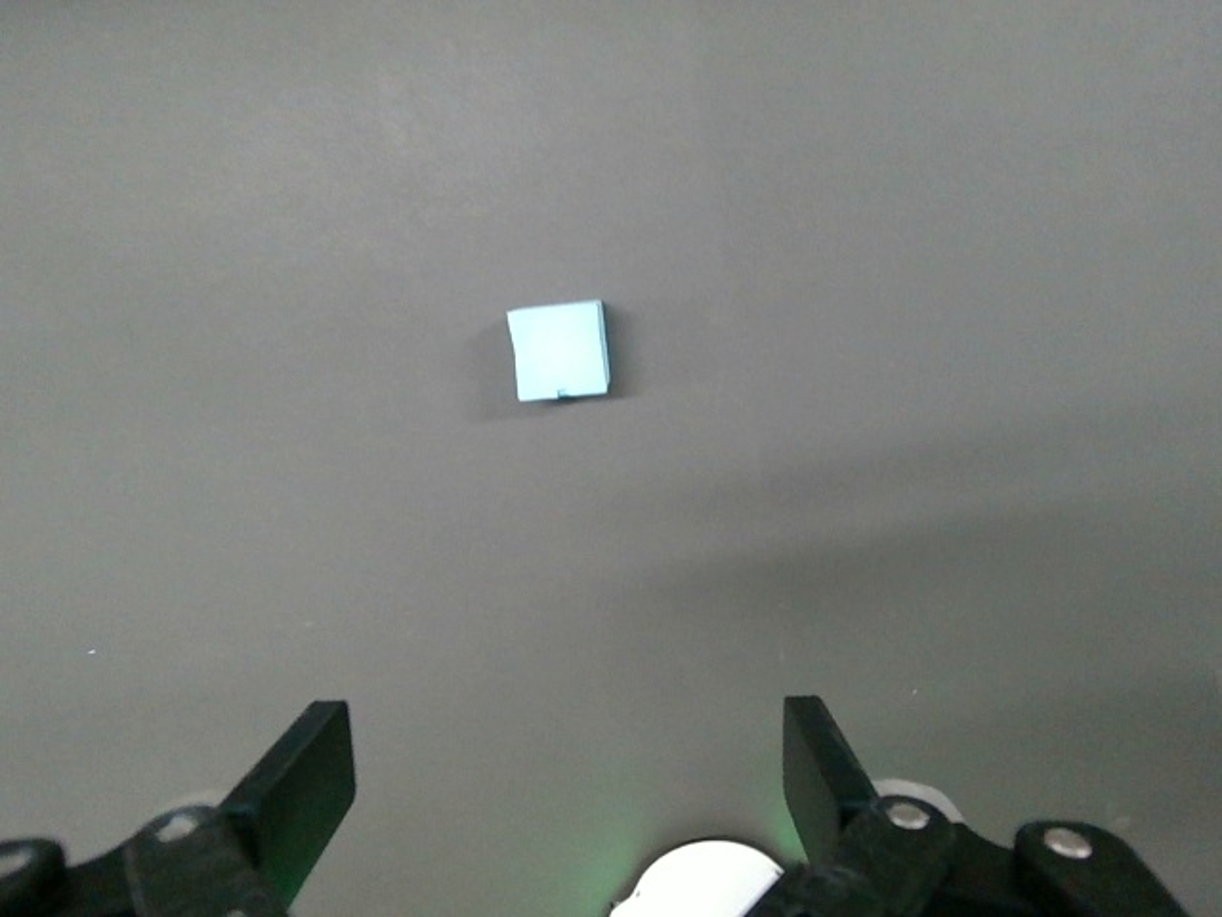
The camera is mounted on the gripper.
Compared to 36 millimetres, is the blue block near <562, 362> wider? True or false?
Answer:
true
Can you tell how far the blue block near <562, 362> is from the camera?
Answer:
The depth is 49.7 centimetres.
